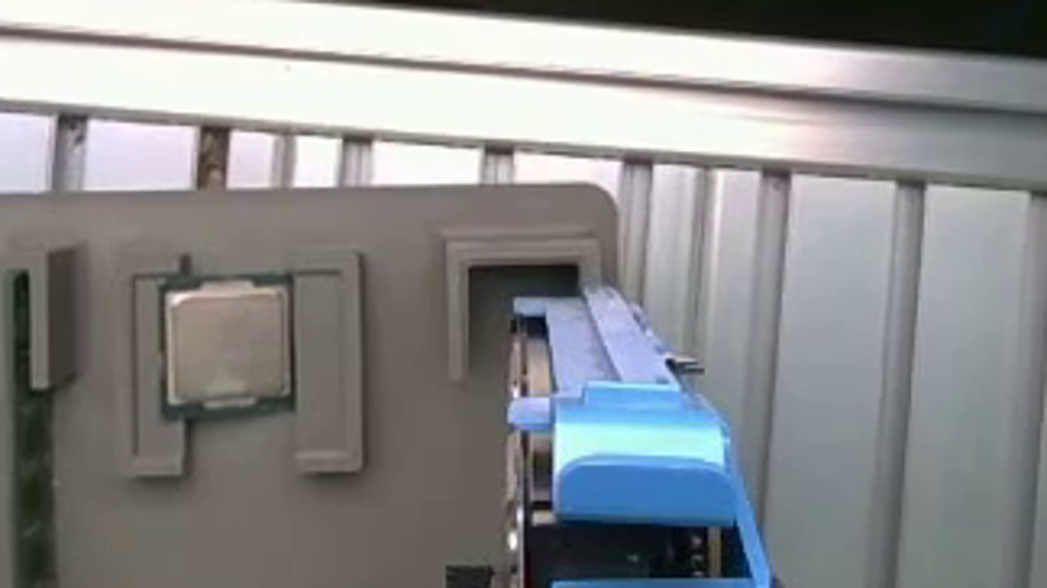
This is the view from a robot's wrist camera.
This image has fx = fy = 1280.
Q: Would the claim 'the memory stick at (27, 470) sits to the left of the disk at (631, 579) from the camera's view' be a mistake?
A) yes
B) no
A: B) no
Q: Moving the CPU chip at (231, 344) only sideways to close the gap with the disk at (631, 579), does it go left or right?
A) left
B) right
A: B) right
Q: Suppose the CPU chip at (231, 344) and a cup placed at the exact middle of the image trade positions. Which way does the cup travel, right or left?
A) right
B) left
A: B) left
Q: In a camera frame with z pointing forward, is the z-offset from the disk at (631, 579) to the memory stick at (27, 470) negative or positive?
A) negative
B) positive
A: B) positive
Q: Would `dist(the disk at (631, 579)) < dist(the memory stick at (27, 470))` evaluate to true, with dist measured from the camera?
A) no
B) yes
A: B) yes
